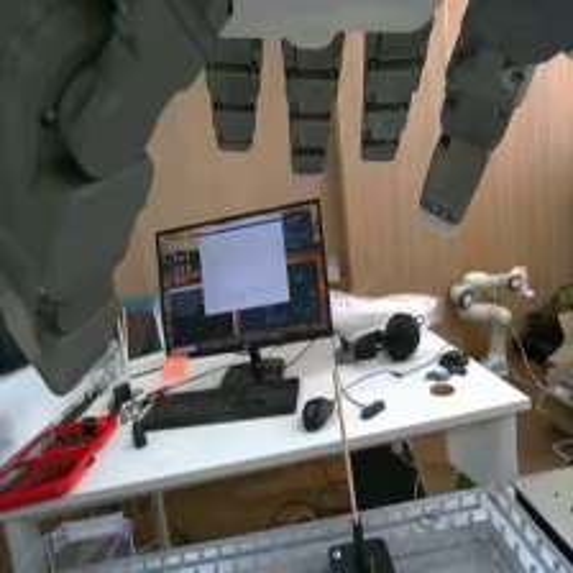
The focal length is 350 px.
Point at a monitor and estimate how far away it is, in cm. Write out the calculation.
Pixel: (254, 282)
Edge pixels: (162, 299), (326, 275)
Apparent size = √((326 - 162)² + (299 - 275)²) = 166 px
Physical size ≈ 53.1 cm
Depth = focal length × physical size / apparent size = 350 × 53.1 / 166 = 112.0 cm
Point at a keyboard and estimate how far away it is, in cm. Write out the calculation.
Pixel: (249, 400)
Edge pixels: (143, 415), (298, 395)
Apparent size = √((298 - 143)² + (415 - 395)²) = 156 px
Physical size ≈ 43.8 cm
Depth = focal length × physical size / apparent size = 350 × 43.8 / 156 = 98.3 cm
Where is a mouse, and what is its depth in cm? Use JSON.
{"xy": [318, 413], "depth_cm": 80.1}
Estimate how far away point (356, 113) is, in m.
2.54
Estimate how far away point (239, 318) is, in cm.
110.2
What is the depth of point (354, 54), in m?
2.51
